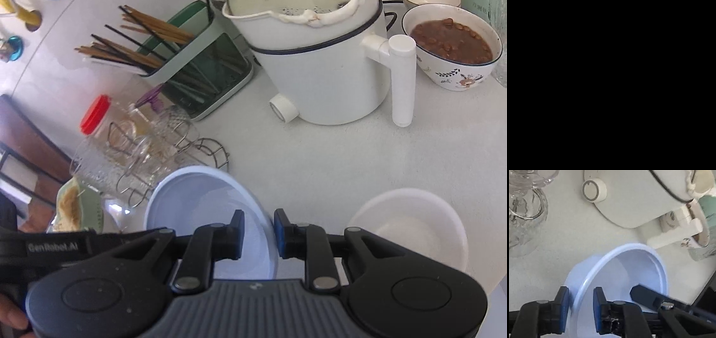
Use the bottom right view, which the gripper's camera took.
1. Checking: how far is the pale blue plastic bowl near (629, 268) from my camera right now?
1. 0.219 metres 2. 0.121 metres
1. 0.219 metres
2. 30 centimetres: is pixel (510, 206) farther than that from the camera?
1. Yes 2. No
2. No
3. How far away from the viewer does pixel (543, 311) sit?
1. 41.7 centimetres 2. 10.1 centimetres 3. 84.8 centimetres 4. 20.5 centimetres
2. 10.1 centimetres
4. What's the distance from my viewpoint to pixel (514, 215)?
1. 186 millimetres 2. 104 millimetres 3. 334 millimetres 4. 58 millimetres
1. 186 millimetres
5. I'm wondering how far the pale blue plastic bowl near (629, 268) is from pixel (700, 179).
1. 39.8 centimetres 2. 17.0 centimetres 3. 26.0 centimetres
3. 26.0 centimetres
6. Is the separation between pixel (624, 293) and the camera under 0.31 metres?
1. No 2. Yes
2. Yes
